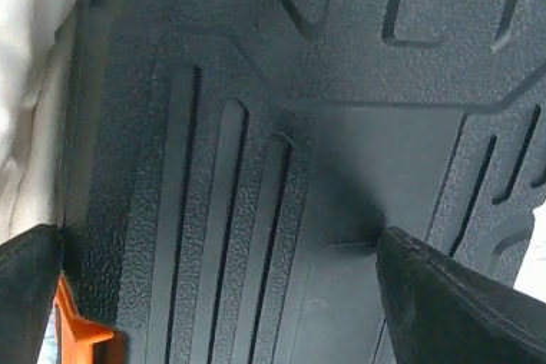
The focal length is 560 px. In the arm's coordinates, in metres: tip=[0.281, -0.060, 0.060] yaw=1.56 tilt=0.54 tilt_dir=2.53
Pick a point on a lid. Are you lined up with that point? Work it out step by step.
Lid: at (221, 245)
Spot straight below the gripper: (215, 236)
Offset right in the picture ≈ -0.003 m
Offset up in the picture ≈ 0.007 m
Picture right, in the arm's axes = (cos(yaw), sin(yaw)) = (cos(1.56), sin(1.56)) = (0.011, 1.000)
Picture up, in the arm's axes = (-sin(yaw), cos(yaw)) = (-1.000, 0.011)
Move = offset right · picture right + offset up · picture up = -0.003 · (0.011, 1.000) + 0.007 · (-1.000, 0.011) = (-0.007, -0.003) m
New position = tip + move = (0.281, -0.060) + (-0.007, -0.003) = (0.274, -0.063) m
Length of the move = √((-0.007)² + (-0.003)²) = 0.008 m
Lined up (within 0.02 m)? 0.008 < 0.02, so yes
